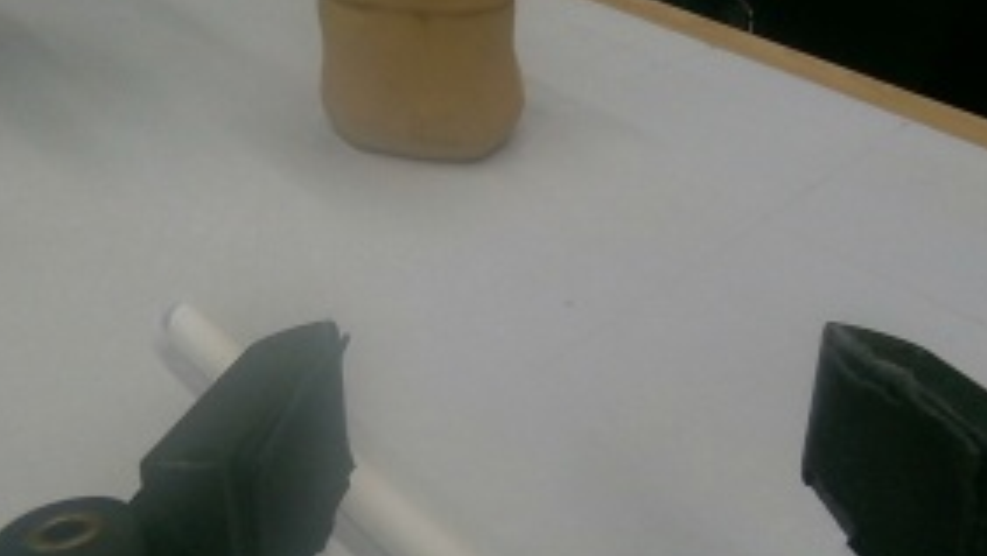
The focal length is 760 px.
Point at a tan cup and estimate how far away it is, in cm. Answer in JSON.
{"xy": [421, 82], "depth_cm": 28.6}
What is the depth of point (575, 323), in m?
0.238
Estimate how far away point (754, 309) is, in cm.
25.3
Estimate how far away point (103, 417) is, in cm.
19.3
